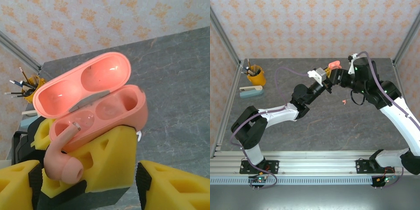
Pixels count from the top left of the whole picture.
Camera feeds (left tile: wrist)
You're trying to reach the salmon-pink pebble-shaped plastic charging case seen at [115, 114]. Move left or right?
Right, judging by the image.
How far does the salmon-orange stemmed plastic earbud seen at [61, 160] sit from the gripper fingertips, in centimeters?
1.6 cm from the fingertips.
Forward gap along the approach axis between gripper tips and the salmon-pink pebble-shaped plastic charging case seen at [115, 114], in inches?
Roughly 0.6 in.
